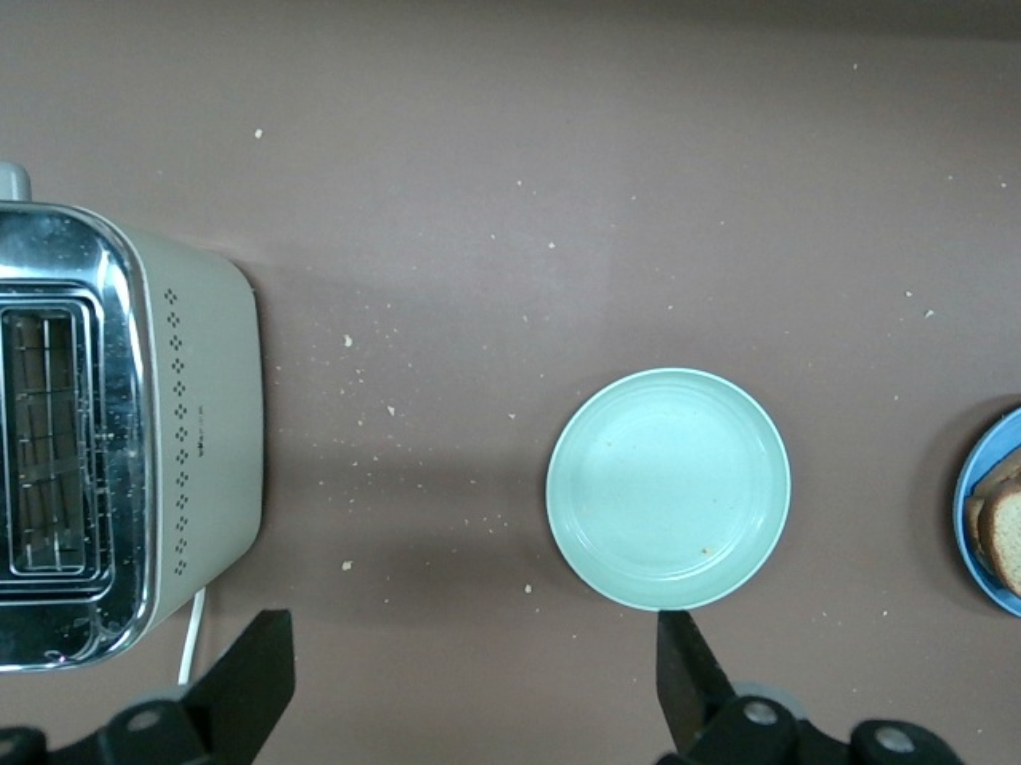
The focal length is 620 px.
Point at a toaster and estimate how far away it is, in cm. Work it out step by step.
Location: (193, 429)
Edges: (132, 230), (132, 646)
Size in the image = 646 − 230 = 416 px
Actual size ≈ 22.5 cm
Depth = focal length × actual size ÷ size in the image = 620 × 22.5 ÷ 416 = 33.5 cm
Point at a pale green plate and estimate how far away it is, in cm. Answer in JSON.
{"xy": [669, 486], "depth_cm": 51.1}
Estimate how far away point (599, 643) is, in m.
0.523
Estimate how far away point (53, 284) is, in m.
0.308
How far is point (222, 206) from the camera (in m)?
0.487
